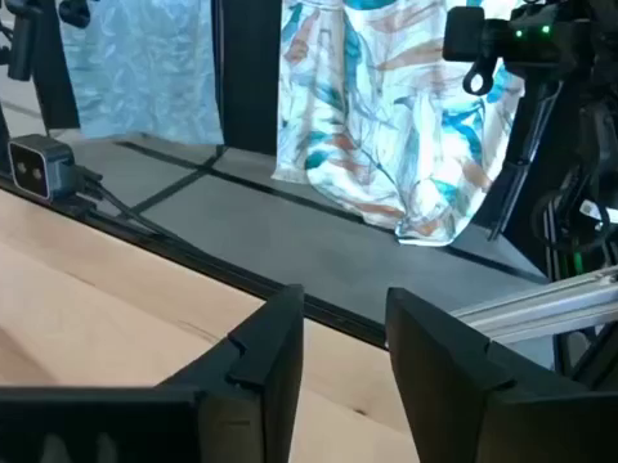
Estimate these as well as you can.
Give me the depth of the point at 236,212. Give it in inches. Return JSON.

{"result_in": 77.6}

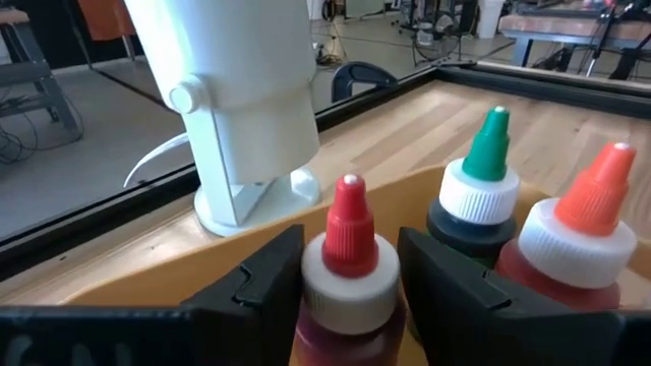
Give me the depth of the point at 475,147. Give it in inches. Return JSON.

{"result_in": 4.4}

